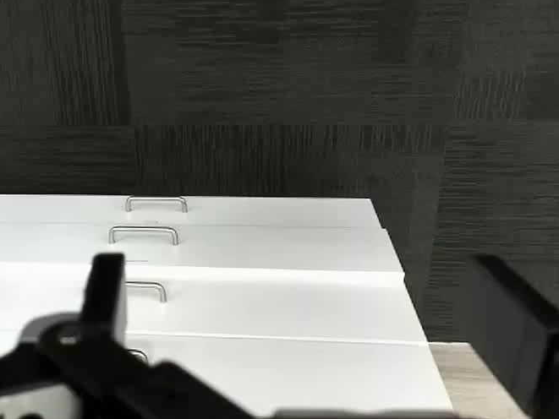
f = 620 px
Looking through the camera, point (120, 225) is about 104.4 centimeters away.
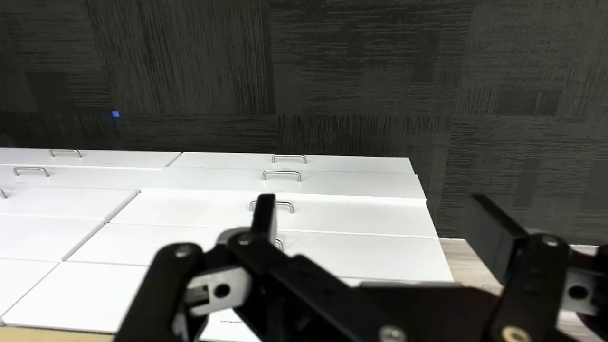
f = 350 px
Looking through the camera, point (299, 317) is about 9.2 centimeters away.
